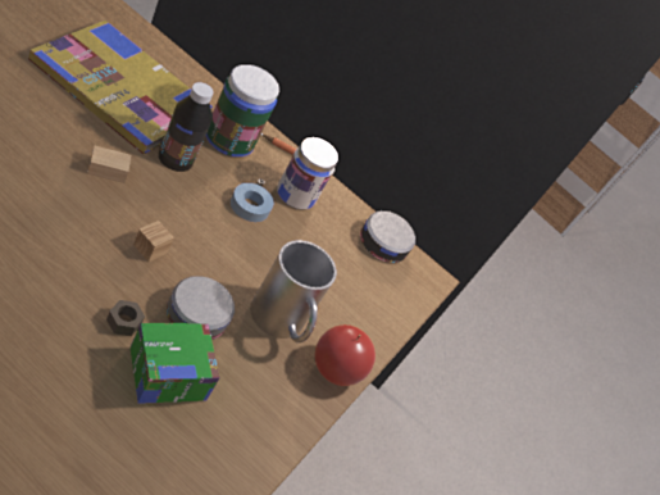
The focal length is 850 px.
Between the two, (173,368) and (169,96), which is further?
(169,96)

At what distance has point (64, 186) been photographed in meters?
1.171

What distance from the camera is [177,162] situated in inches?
49.78

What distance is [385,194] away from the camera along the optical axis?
1.840 meters

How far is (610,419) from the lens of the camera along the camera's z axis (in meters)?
2.405

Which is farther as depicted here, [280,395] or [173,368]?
[280,395]

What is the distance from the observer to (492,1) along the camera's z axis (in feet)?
4.967

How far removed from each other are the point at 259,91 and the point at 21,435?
0.609m

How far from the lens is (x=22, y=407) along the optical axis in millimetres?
943

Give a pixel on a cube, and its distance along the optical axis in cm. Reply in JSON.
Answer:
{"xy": [153, 241], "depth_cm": 112.7}

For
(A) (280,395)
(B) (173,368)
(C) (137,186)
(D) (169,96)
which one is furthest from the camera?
(D) (169,96)

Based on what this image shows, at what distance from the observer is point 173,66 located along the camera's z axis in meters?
1.439

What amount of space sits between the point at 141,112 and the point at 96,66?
0.113 m

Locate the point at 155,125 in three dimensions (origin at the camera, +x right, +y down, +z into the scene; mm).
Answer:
(-269, -189, 1297)

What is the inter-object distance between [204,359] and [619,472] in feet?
5.384

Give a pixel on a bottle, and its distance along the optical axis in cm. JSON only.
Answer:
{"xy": [187, 130], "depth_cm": 121.9}

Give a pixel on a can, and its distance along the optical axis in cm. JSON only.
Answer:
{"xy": [201, 304], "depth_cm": 109.2}

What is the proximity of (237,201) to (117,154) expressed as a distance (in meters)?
0.188

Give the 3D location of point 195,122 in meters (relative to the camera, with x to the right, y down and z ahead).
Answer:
(-0.194, -0.180, 1.211)

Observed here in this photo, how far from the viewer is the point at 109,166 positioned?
1195mm
